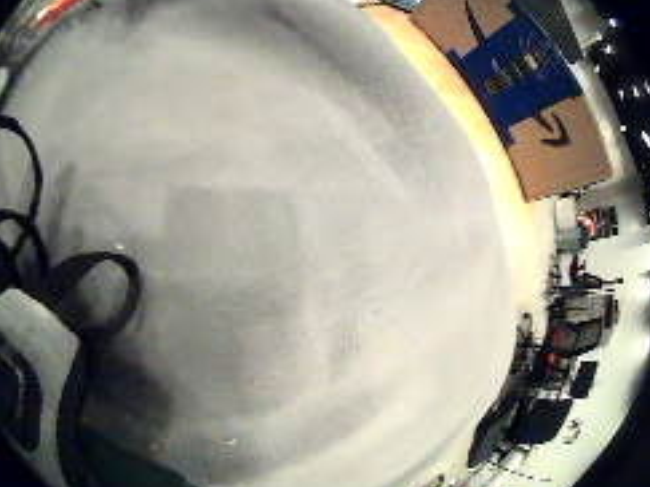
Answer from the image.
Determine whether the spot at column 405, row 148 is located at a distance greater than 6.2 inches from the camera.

No

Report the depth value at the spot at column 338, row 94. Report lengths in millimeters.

66 millimeters from the camera.

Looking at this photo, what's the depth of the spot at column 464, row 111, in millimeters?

Depth: 116 millimeters.

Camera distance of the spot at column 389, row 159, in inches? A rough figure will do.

I'd estimate 3 inches.

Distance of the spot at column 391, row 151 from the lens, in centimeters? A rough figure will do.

Close to 8 centimeters.

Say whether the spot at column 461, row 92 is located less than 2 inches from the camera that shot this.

No

